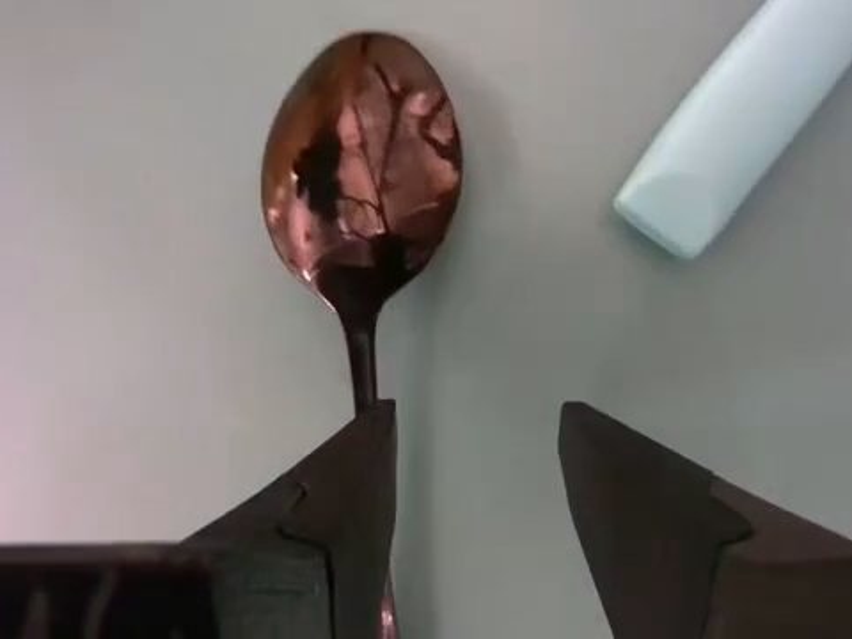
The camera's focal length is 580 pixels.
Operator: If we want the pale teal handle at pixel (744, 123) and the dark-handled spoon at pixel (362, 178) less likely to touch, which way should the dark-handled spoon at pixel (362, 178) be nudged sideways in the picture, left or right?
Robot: Left
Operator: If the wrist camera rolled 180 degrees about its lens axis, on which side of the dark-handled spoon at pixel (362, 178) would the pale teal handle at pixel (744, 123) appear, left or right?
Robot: Left
